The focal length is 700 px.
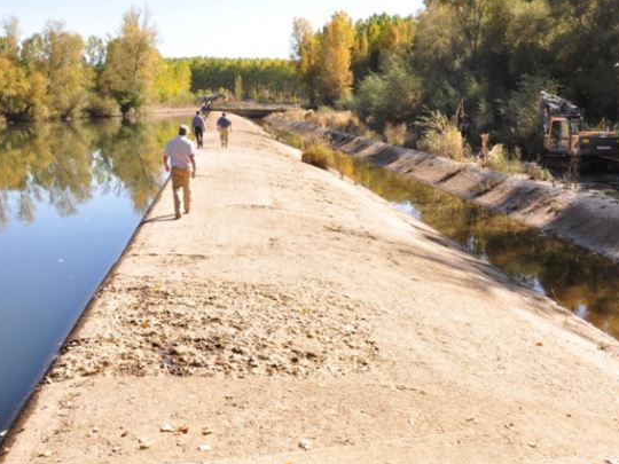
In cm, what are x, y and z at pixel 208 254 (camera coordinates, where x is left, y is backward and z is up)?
(187, -1304, -42)

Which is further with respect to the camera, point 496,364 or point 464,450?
point 496,364

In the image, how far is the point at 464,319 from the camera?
1099cm

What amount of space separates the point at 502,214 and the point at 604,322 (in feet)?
36.4

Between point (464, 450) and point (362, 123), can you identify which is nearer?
point (464, 450)

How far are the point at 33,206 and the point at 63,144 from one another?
3200cm

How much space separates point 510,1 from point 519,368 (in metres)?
39.4

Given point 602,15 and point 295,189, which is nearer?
point 295,189

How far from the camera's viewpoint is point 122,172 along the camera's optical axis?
38517 mm

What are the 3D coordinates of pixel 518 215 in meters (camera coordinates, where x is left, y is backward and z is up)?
(-6.97, -23.10, 0.54)

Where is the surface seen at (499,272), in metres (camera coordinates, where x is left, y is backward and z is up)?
(-4.45, -16.29, -0.94)

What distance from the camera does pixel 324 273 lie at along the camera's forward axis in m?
12.3

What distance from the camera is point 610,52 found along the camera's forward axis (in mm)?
34301

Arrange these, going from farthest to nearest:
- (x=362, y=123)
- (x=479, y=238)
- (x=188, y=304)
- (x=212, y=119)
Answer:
(x=212, y=119)
(x=362, y=123)
(x=479, y=238)
(x=188, y=304)

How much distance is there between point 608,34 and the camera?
34.3 m

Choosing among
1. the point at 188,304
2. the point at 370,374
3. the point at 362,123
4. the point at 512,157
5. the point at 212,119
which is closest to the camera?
the point at 370,374

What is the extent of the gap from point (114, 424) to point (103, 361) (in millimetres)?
1696

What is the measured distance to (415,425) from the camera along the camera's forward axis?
667 centimetres

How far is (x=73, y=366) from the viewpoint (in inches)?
311

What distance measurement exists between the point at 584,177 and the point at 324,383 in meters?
22.4

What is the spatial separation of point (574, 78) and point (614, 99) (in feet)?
9.72

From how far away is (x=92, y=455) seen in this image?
5876mm

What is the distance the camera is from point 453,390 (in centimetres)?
773
